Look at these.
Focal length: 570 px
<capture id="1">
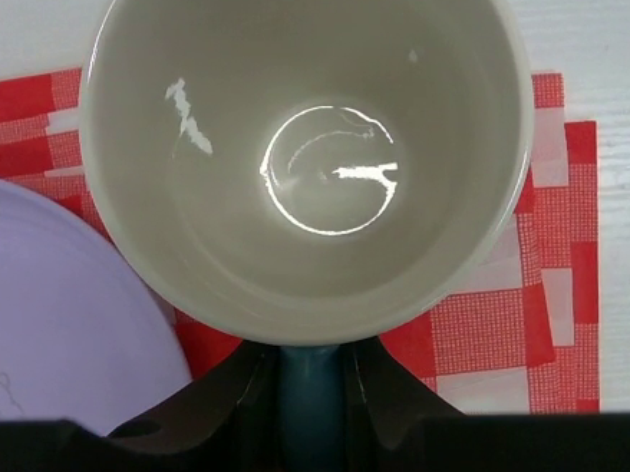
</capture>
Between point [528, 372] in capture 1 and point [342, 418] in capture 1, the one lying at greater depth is point [528, 372] in capture 1.
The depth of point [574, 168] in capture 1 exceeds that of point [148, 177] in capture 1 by 7.8 cm.
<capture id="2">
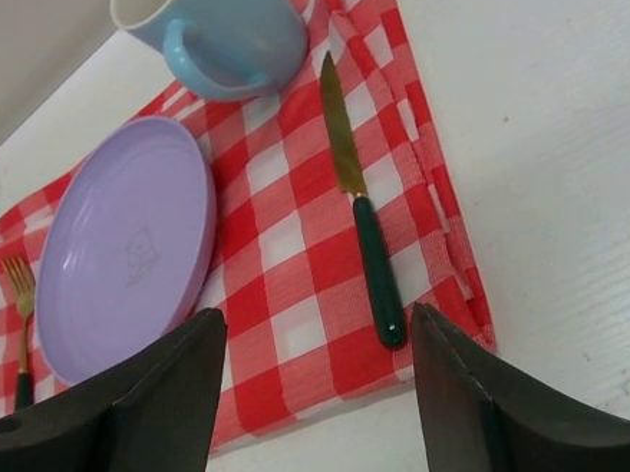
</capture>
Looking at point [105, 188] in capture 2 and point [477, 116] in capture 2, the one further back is point [105, 188] in capture 2.
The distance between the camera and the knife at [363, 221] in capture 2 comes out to 28.7 cm.
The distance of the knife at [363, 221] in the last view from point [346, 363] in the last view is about 7.1 cm.
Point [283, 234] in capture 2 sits 32.9 cm from the camera.
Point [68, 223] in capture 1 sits 20.0 cm from the camera.
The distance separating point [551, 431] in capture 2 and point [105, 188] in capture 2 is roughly 45.0 cm.
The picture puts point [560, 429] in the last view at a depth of 6.7 cm.
